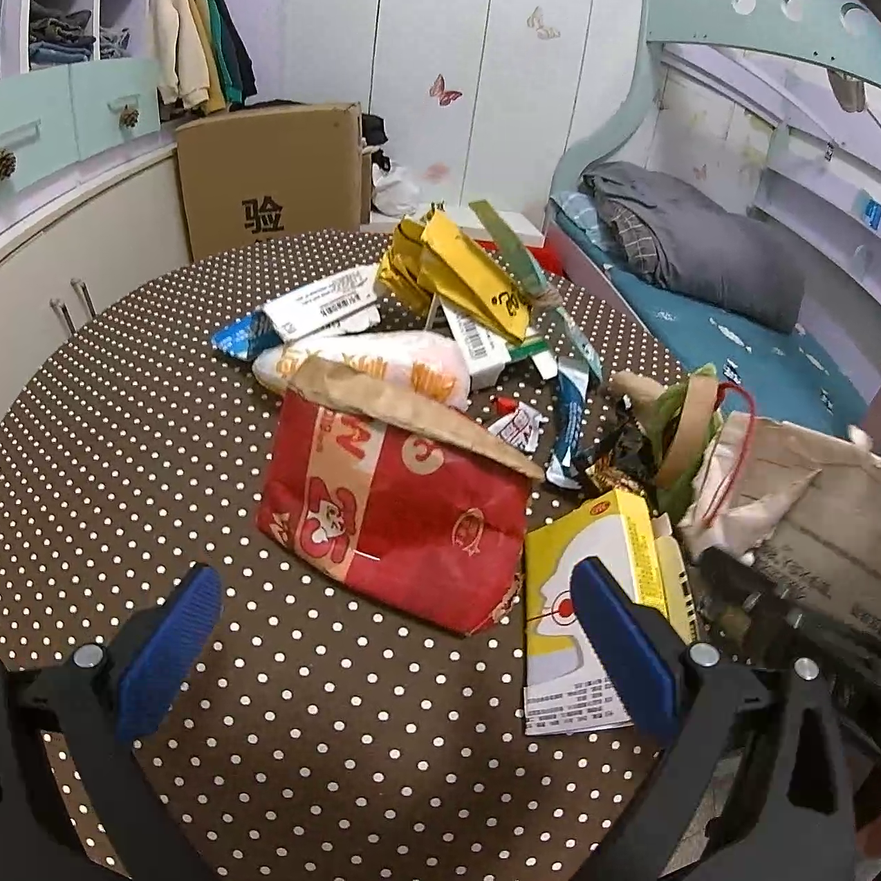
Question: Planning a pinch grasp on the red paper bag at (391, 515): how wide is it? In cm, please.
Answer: That'd be about 11.2 centimeters.

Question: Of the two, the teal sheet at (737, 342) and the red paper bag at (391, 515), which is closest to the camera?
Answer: It looks like the red paper bag is nearer.

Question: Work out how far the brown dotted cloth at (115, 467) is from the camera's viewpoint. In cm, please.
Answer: The depth is 21.0 centimeters.

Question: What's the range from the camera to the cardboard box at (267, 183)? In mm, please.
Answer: Estimated at 865 millimeters.

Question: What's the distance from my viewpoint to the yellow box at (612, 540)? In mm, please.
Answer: It's roughly 148 millimeters from the lens.

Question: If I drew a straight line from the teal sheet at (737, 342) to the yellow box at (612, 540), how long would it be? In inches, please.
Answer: Close to 51.2 inches.

